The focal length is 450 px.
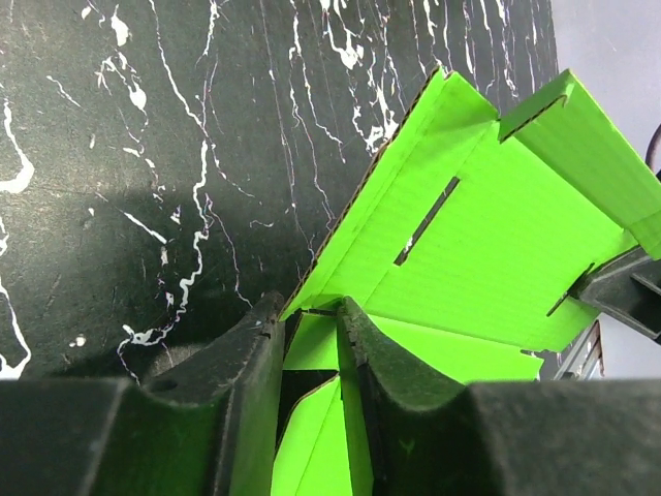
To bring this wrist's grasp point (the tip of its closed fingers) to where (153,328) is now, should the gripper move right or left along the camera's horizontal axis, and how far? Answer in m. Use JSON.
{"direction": "left", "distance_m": 0.052}

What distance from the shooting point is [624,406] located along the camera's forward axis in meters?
0.033

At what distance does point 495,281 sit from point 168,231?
132 mm

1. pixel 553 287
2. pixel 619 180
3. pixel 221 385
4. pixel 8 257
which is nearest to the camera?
pixel 221 385

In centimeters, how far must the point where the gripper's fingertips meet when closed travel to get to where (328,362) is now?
2.3

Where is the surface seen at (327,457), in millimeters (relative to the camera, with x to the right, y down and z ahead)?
(-1, 79, 168)

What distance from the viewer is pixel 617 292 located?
23.7cm

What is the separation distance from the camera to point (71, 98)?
0.434 feet

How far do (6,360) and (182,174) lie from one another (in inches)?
3.14

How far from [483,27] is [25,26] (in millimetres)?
398

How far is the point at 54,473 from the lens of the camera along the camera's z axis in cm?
2.8

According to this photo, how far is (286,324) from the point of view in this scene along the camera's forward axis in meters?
0.140

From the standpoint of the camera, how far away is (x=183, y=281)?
0.158m

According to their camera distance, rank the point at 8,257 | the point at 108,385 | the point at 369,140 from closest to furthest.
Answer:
the point at 108,385 < the point at 8,257 < the point at 369,140

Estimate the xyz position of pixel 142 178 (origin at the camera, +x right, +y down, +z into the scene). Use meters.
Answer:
(-0.063, -0.023, 0.148)

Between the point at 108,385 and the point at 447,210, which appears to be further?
the point at 447,210

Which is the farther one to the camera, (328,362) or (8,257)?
(328,362)

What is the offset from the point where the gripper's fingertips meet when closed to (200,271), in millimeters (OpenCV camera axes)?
(-41, -11, 15)

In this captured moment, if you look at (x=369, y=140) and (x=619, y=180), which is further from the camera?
(x=369, y=140)

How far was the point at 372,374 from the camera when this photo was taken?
83 millimetres

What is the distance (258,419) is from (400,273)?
0.090 metres

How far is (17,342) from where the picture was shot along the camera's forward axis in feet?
0.384

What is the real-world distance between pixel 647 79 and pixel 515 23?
0.255 metres

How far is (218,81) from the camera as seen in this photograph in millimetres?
176

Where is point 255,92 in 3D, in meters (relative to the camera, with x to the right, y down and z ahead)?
(-0.032, -0.067, 0.191)

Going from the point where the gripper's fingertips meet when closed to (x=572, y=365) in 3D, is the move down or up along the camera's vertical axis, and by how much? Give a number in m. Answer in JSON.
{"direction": "down", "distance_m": 0.136}

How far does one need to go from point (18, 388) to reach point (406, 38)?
316 millimetres
